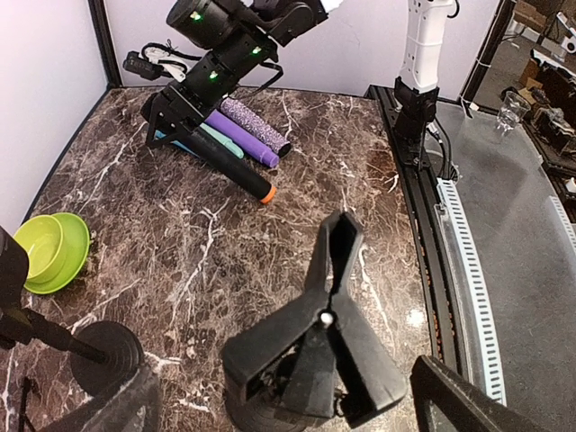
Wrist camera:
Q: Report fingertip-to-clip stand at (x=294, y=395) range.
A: 2.4 centimeters.
